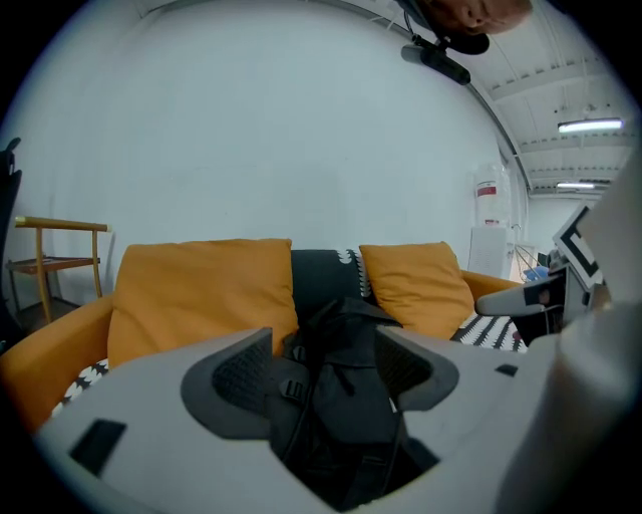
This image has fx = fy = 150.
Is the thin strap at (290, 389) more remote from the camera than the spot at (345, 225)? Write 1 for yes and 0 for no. 0
